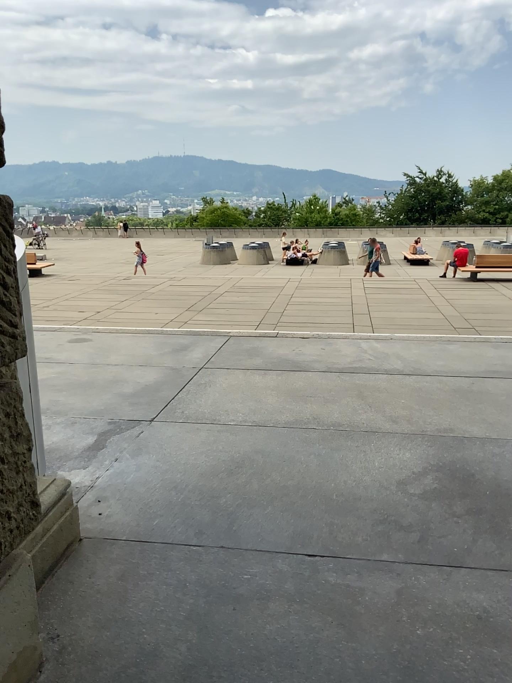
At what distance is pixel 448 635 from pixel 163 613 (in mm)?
973

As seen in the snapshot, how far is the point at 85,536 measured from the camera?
8.10 feet

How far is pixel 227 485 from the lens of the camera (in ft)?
9.61

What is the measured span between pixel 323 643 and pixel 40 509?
3.34 ft

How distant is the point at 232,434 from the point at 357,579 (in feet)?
5.12

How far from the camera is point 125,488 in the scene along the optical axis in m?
2.89

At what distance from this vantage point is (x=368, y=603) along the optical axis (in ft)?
6.71

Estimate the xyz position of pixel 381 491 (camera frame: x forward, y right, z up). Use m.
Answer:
(2.85, 0.62, -0.76)

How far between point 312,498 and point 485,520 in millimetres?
794

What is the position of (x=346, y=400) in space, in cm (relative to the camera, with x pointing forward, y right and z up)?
(422, 67, -45)

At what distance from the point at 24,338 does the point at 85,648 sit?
1035 mm

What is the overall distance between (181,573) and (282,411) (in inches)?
75.4

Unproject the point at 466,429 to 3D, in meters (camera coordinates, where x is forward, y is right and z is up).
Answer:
(3.64, 1.34, -0.58)

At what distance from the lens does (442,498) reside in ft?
9.06

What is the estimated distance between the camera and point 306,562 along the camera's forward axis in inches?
89.6

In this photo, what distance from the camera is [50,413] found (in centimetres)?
395

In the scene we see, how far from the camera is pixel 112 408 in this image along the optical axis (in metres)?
4.07

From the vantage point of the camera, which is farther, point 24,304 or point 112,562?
point 112,562

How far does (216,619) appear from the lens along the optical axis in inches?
77.4
